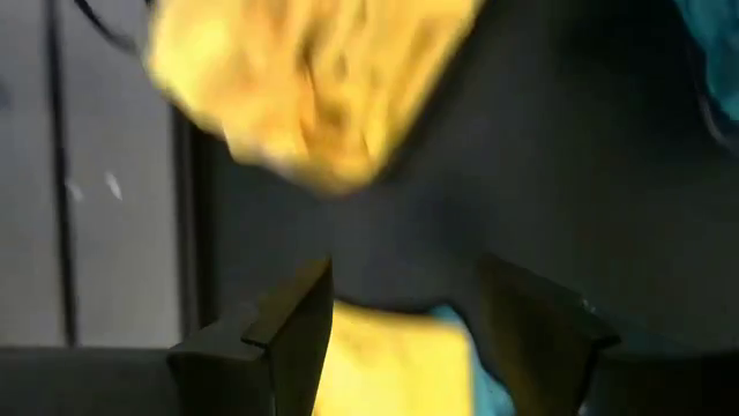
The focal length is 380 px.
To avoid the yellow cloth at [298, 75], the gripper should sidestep right.
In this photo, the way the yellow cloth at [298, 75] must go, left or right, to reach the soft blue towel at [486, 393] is right.
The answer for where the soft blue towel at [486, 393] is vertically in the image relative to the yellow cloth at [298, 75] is down.
